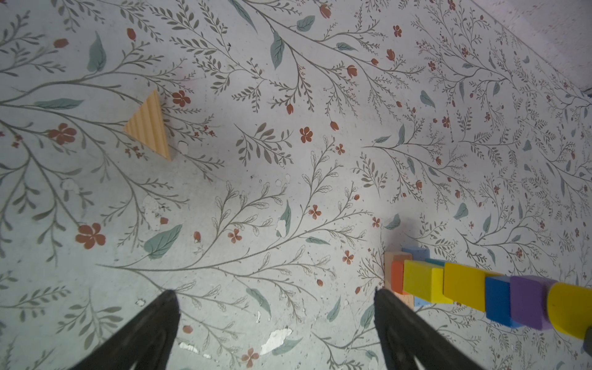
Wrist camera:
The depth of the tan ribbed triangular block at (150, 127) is 16.8 cm.
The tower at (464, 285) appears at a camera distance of 17.9 cm.
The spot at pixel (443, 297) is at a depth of 19.2 cm.
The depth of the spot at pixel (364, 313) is 23.4 cm.
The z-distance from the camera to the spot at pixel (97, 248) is 16.1 cm.
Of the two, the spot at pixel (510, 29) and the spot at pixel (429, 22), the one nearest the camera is the spot at pixel (429, 22).
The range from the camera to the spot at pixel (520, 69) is 39.4 cm.
